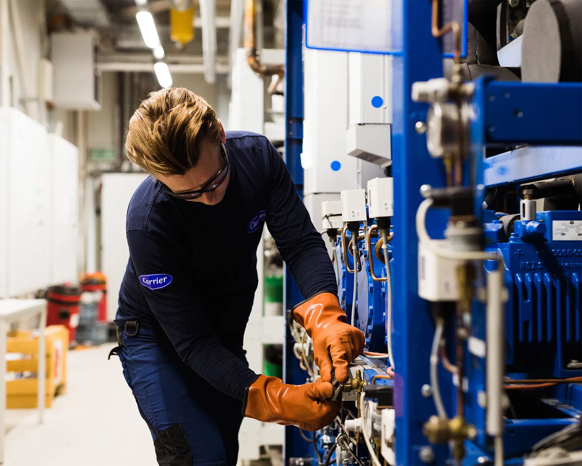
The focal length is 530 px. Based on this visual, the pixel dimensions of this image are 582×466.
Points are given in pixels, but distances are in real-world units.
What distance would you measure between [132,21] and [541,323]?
7048mm

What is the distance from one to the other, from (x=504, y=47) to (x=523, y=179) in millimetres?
454

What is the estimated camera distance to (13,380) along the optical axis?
3.80m

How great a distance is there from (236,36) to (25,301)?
3.08m

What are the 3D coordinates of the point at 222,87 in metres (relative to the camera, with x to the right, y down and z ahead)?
(-0.99, -2.09, 7.56)

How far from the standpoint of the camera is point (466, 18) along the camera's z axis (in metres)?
0.91

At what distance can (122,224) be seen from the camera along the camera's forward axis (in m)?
6.68

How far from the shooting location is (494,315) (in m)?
0.61

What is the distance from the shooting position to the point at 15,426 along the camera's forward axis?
3453 millimetres

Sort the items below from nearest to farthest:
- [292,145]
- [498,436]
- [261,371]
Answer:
[498,436], [292,145], [261,371]

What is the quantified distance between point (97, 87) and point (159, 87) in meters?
1.93

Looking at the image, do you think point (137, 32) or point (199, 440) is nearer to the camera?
point (199, 440)

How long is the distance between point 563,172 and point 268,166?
0.77 m

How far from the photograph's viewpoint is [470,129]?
66 centimetres

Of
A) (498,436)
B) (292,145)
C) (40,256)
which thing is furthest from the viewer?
(40,256)

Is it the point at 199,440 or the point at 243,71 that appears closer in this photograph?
the point at 199,440

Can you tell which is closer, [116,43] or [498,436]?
[498,436]

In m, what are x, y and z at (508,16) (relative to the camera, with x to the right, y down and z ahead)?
(0.66, -0.66, 1.61)

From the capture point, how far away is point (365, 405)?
99 centimetres

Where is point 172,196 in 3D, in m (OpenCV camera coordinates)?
(-0.30, -0.09, 1.35)

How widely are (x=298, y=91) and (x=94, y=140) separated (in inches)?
241

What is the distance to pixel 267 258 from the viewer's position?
3.08 meters

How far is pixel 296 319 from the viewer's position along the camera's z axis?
1.42m
